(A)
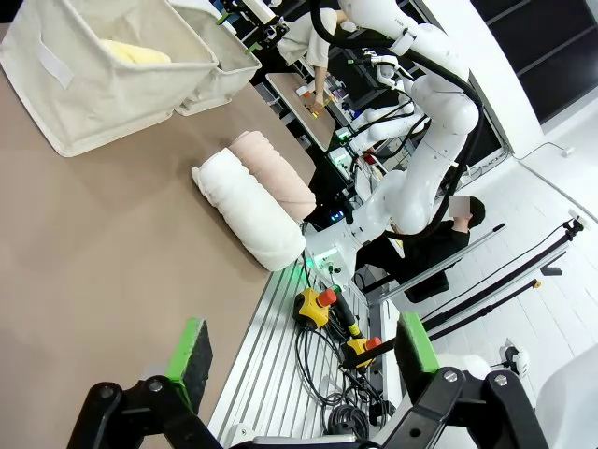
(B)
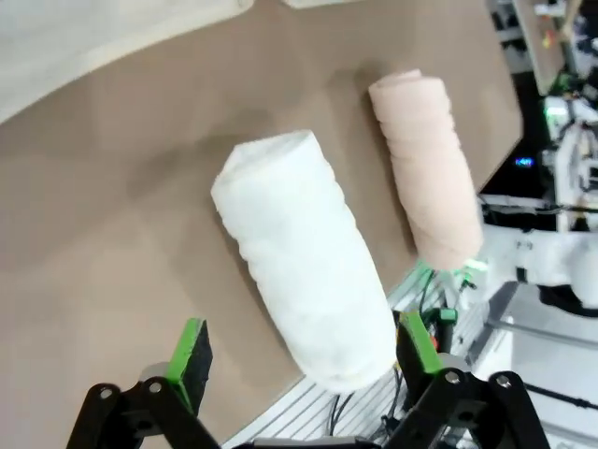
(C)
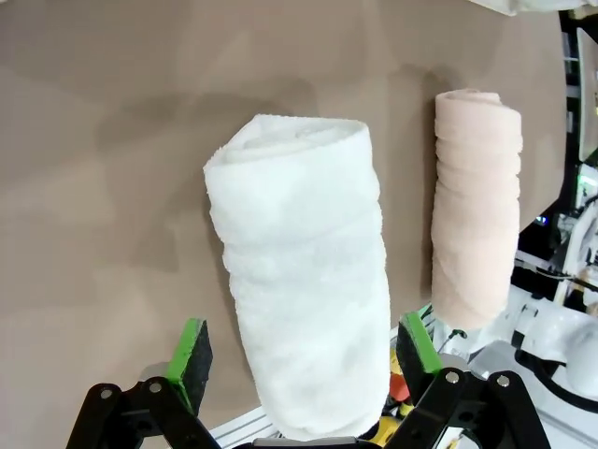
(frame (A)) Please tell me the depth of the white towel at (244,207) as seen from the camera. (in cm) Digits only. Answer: 50.1
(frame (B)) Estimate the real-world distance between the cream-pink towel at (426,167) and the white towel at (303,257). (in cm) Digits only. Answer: 17.2
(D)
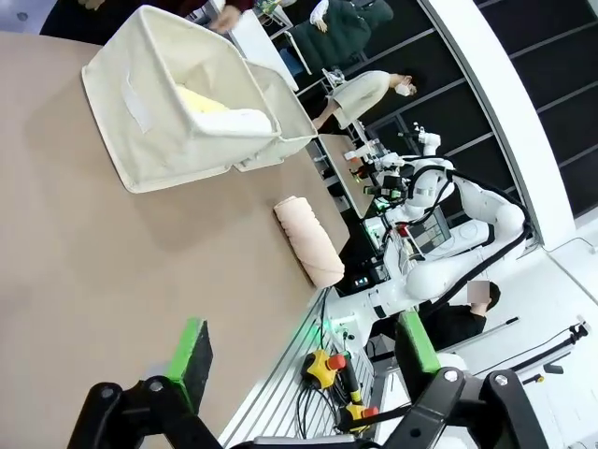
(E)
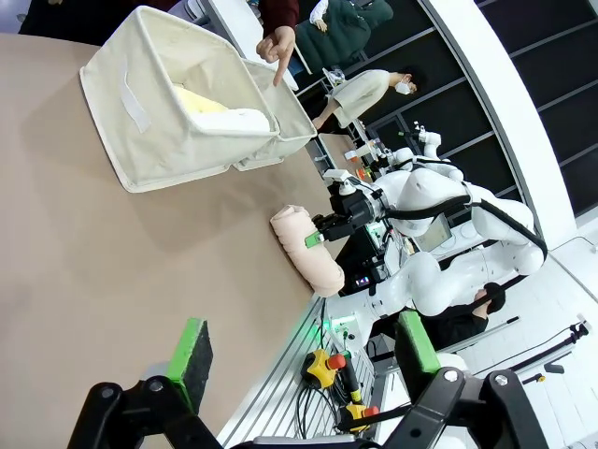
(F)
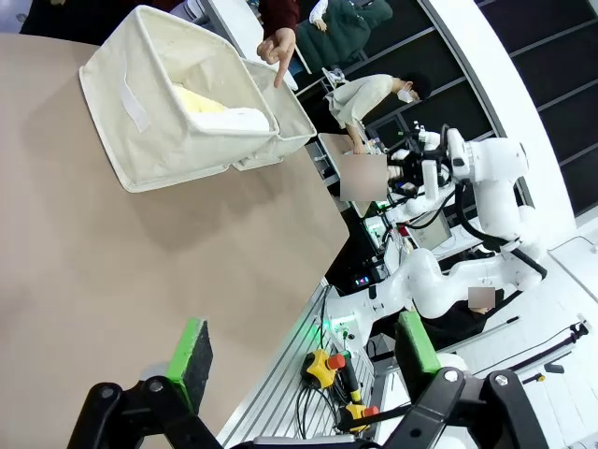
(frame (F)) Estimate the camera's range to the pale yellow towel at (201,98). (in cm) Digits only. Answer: 53.1
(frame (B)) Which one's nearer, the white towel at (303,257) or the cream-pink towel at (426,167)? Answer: white towel
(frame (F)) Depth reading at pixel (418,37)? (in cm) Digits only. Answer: 406.1
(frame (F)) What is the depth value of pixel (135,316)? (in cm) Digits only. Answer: 33.5
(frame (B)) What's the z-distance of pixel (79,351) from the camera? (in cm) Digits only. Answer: 19.6
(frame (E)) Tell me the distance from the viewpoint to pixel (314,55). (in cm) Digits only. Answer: 281.7
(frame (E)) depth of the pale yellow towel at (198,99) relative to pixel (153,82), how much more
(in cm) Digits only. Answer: 17.3
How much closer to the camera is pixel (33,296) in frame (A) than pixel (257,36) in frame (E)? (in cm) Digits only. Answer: 116.3
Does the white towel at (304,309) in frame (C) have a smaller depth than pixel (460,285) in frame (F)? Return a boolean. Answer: True
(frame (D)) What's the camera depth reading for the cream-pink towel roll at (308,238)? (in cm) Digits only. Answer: 72.6
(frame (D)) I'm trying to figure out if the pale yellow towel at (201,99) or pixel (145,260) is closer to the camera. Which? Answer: pixel (145,260)
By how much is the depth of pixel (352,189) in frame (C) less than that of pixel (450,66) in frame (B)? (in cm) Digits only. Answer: 28.4
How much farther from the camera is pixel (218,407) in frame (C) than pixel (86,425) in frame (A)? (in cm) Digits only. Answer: 16.0
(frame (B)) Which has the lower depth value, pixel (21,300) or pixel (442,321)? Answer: pixel (21,300)
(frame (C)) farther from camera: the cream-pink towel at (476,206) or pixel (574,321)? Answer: pixel (574,321)
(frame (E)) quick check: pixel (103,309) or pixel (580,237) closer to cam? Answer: pixel (103,309)
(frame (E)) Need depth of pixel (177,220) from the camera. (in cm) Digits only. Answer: 46.4
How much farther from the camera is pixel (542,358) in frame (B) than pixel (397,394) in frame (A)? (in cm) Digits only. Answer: 118.2
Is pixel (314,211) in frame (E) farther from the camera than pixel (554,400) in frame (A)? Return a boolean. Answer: True
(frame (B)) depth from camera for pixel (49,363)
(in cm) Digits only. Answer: 18.2
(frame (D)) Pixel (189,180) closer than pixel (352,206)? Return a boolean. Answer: True
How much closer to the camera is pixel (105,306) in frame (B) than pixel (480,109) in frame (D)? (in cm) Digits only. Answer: 387.7
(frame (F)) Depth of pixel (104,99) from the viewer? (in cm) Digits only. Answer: 37.3
